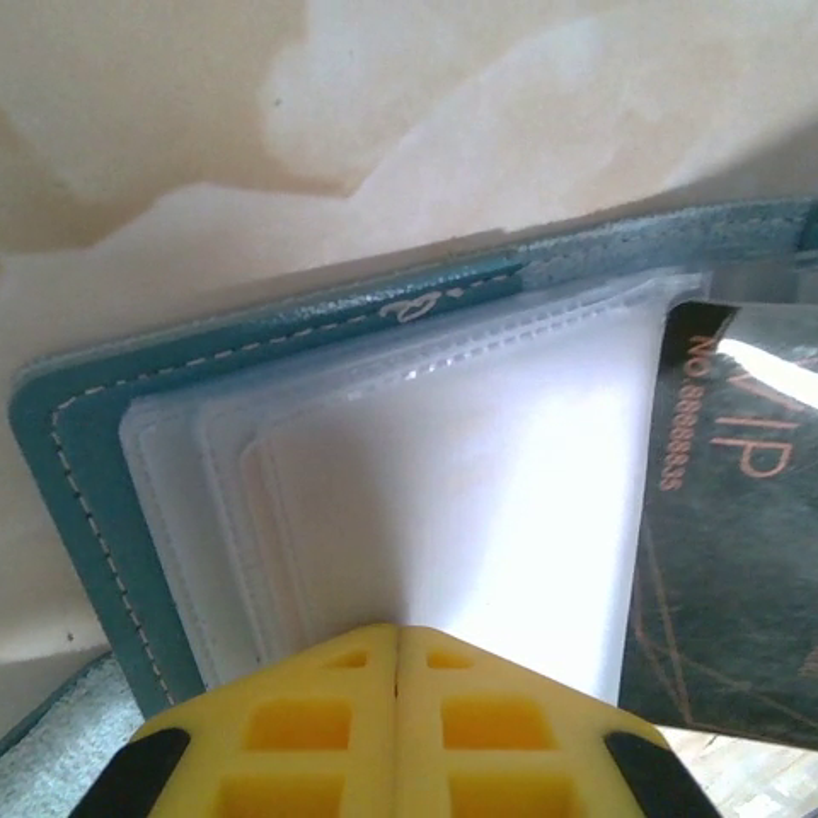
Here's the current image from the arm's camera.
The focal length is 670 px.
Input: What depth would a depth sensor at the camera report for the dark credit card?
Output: Roughly 0.101 m
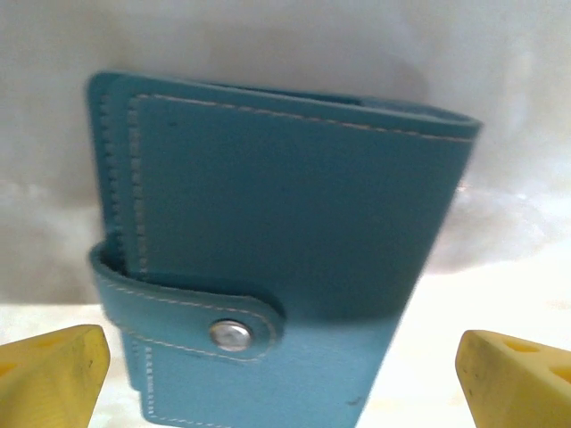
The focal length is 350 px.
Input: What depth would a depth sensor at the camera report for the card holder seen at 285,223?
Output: Roughly 0.067 m
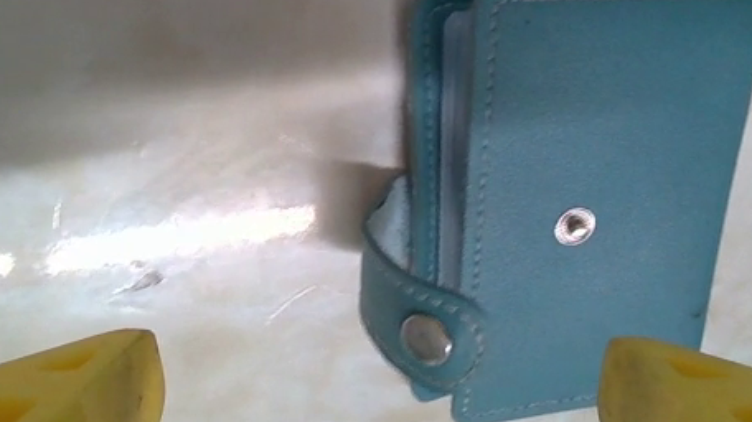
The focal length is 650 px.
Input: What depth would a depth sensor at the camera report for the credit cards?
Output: Roughly 0.133 m
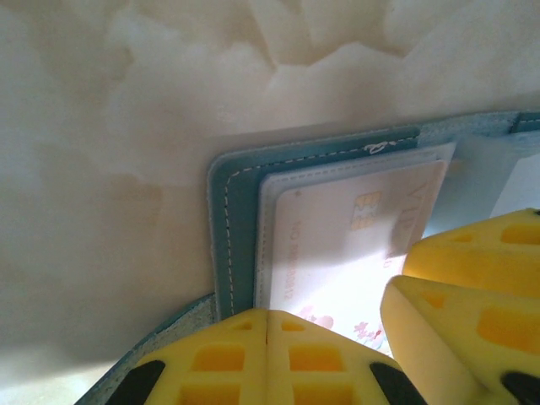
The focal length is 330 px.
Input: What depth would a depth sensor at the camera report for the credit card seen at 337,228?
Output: Roughly 0.089 m
